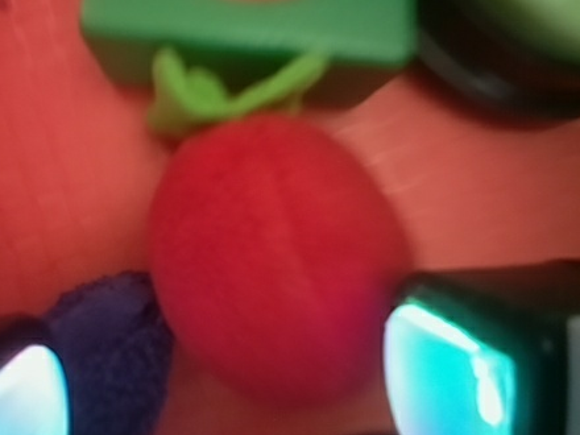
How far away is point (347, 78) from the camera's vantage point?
94mm

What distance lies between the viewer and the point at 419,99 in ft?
0.39

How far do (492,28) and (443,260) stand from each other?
57 millimetres

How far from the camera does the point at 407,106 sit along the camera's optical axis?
117 mm

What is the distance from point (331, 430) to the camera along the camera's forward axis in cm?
10.8

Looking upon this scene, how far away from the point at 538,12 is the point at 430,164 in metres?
0.04

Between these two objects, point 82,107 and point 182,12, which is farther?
point 82,107

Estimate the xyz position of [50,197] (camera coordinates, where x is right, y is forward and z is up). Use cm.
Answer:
(-5.6, 9.6, 0.4)

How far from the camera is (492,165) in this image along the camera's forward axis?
0.12 m

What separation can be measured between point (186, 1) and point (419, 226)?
0.08 metres

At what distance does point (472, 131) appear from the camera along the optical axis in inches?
4.76

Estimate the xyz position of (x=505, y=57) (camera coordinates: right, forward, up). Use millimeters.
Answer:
(50, 102, 37)

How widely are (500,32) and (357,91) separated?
3.4 centimetres

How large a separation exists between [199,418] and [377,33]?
9.4 cm

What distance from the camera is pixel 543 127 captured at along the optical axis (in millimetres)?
126

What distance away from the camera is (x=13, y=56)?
0.312 feet

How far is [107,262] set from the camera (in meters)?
0.10

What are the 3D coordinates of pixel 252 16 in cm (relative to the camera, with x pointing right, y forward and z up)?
(-0.7, 8.1, 3.9)

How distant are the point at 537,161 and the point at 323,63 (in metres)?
0.07

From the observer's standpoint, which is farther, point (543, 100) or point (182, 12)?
point (543, 100)

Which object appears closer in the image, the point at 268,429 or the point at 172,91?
the point at 172,91
